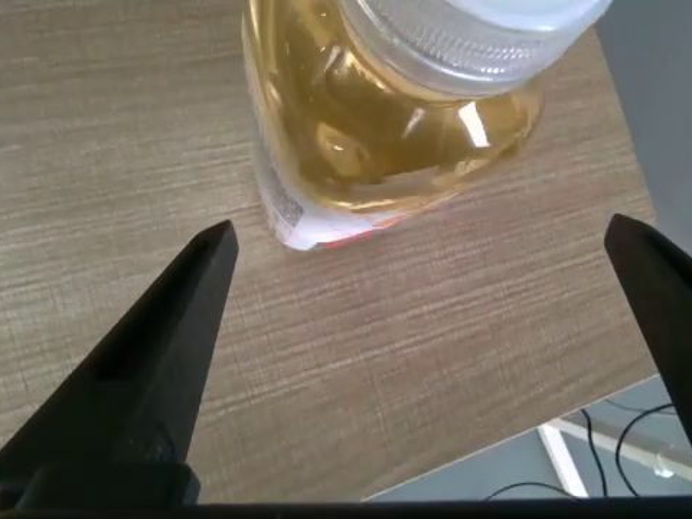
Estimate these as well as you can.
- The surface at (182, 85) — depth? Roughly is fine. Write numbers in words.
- Nine inches
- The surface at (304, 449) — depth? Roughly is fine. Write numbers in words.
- Nine inches
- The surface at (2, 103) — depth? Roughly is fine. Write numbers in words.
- Nine inches
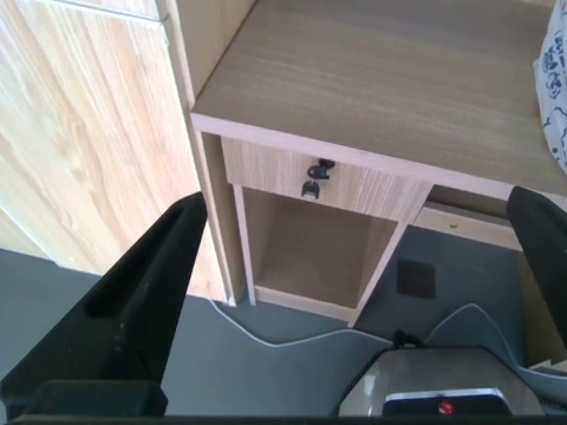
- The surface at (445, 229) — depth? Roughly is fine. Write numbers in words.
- Twenty-two inches
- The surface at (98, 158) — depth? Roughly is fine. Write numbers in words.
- Twenty-five inches
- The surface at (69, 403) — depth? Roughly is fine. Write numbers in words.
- Three inches
